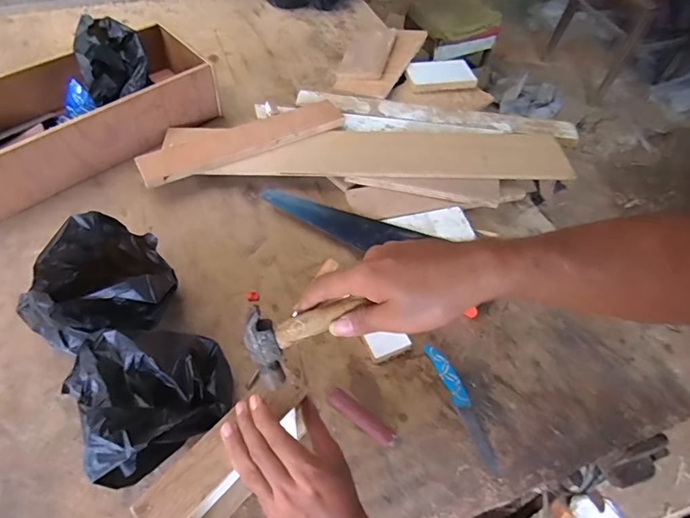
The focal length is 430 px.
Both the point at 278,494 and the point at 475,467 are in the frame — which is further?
the point at 475,467

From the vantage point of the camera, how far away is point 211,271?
2.257ft

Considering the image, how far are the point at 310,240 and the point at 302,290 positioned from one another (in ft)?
0.341

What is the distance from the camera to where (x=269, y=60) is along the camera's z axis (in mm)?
1049

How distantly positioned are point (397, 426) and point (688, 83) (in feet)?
8.056

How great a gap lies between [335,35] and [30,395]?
41.24 inches

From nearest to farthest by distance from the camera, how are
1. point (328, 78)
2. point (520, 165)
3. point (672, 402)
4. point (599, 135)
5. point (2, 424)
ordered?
point (2, 424) < point (672, 402) < point (520, 165) < point (328, 78) < point (599, 135)

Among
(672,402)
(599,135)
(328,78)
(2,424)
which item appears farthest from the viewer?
(599,135)

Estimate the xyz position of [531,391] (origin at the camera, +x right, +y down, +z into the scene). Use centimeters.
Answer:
(26.3, 18.8, 63.2)

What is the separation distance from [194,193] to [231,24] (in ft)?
1.973

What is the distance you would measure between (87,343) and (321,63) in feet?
2.799

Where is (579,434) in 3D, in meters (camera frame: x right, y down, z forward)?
(0.314, 0.236, 0.603)

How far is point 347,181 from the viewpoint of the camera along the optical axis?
0.801 m

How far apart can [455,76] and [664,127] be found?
75.39 inches

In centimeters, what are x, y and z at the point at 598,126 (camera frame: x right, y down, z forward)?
(122.8, -64.4, 219.6)

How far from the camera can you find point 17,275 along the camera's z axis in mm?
646

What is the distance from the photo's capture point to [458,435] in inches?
23.00

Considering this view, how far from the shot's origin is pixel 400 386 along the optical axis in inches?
24.07

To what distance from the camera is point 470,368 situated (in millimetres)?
640

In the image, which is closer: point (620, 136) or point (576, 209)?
point (576, 209)

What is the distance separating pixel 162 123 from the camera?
811 millimetres

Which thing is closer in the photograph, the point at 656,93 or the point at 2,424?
the point at 2,424

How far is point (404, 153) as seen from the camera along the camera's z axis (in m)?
0.811
